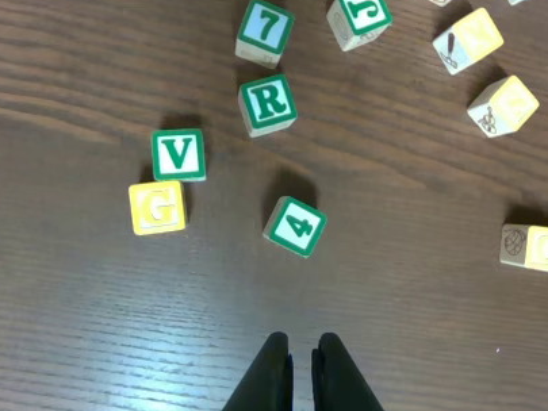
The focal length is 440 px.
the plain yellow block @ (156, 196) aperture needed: 30 mm
